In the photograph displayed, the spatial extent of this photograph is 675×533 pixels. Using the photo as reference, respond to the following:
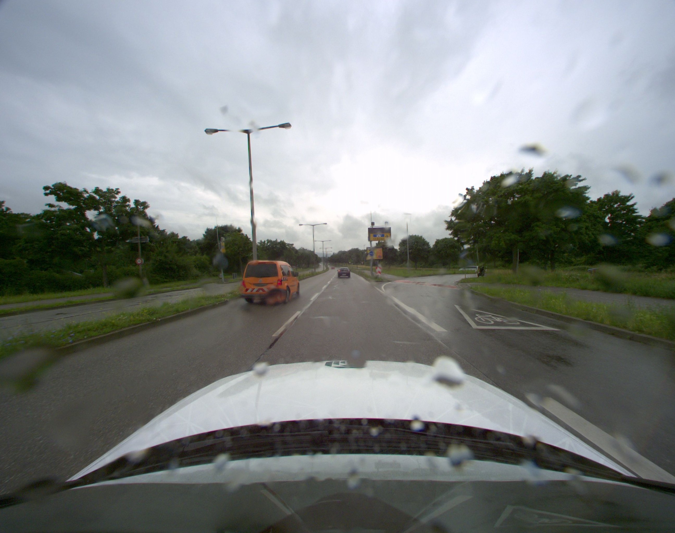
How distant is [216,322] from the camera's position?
7125 millimetres

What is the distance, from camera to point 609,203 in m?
36.0

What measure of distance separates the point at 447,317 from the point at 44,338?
29.6 ft

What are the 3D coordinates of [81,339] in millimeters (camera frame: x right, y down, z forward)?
(-4944, 1403, 4795)

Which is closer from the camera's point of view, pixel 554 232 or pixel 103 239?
pixel 554 232

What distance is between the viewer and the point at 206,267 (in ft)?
163

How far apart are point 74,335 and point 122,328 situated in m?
0.93

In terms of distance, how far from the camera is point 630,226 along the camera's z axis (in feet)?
114

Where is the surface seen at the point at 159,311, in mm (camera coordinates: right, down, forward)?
(-5376, 1357, 7441)

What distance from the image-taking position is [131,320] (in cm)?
630

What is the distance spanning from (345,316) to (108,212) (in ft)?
112

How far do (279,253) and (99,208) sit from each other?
48.8 m

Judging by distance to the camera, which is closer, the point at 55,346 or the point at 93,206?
the point at 55,346

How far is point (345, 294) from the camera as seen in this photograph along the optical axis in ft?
46.7

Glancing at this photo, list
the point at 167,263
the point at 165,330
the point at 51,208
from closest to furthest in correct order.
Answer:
the point at 165,330 → the point at 51,208 → the point at 167,263

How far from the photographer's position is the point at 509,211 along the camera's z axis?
101 feet

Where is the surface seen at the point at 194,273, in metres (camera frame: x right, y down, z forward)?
(-25.83, 1.50, 44.28)

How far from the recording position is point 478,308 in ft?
30.4

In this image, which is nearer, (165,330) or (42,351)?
(42,351)

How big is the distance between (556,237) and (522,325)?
27.1 meters

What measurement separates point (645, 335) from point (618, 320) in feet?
3.36

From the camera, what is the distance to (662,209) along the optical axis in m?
38.0

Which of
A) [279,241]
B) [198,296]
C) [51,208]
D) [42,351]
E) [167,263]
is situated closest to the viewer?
[42,351]
